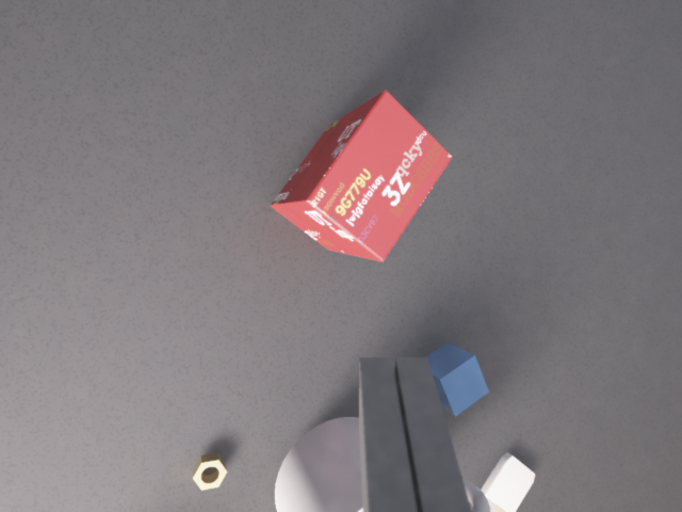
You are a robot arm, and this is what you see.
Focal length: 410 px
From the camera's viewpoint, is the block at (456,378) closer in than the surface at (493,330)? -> yes
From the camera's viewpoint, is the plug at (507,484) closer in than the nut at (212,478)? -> no
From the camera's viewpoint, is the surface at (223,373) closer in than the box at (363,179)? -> no
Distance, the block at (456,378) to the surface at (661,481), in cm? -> 31.2cm
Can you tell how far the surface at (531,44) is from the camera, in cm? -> 29.8cm
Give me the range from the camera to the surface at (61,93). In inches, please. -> 7.8in
